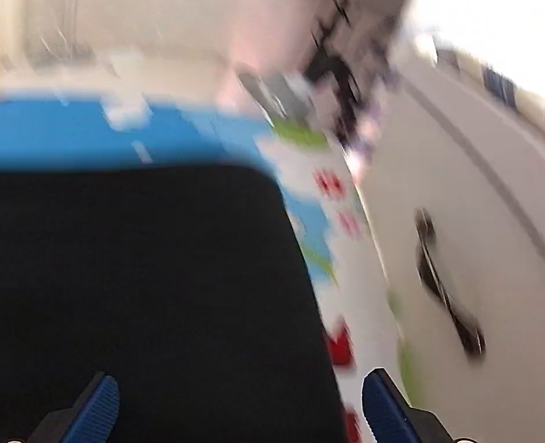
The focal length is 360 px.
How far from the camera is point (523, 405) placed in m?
0.130

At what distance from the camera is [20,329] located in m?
0.119

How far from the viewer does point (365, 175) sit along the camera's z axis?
40.2cm

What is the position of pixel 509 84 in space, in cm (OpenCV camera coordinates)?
(17.5, -10.9, 21.1)

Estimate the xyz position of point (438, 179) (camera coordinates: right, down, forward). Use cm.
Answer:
(12.9, -3.7, 25.9)

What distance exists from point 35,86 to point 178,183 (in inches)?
22.68

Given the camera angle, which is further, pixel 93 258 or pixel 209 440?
pixel 93 258

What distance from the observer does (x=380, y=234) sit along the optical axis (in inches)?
13.24

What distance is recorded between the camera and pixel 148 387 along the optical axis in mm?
119

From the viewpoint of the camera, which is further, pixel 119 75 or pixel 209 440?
pixel 119 75

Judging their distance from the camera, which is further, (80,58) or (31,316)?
(80,58)

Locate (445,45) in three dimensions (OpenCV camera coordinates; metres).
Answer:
(0.161, -0.169, 0.279)

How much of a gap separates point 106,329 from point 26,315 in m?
0.038

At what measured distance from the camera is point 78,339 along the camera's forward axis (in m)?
0.124

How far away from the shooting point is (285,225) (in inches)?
7.68

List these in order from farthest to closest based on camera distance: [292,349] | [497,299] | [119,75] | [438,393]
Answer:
[119,75]
[438,393]
[497,299]
[292,349]

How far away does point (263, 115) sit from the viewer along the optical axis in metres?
0.537

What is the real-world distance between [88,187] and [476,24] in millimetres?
390

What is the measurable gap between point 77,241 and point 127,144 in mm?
226

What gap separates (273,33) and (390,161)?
22.57 inches

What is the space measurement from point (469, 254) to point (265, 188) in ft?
0.450

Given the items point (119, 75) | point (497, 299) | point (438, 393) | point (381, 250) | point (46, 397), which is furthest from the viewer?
point (119, 75)

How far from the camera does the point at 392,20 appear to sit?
569 millimetres
